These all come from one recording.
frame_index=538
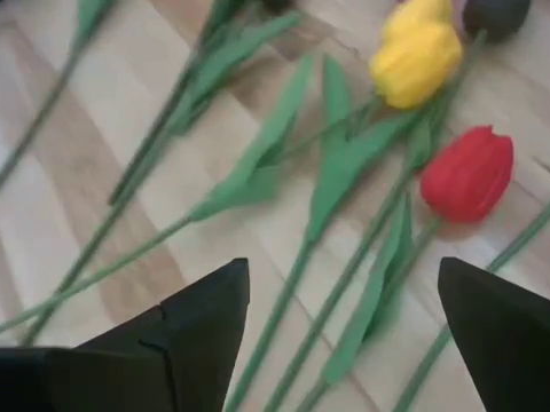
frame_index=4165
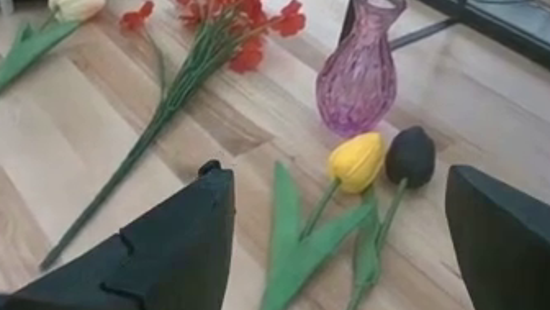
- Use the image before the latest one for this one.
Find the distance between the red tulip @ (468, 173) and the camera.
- 16.0 cm
